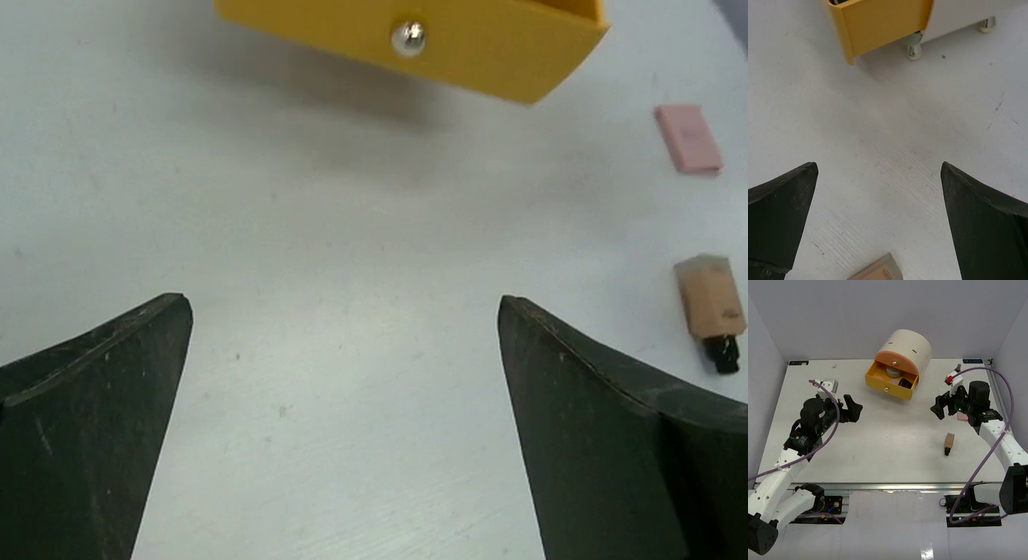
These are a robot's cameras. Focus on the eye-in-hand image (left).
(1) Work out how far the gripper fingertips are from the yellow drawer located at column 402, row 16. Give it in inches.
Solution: It's 9.0 inches.
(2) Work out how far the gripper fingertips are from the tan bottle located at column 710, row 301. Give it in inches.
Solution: It's 17.4 inches.
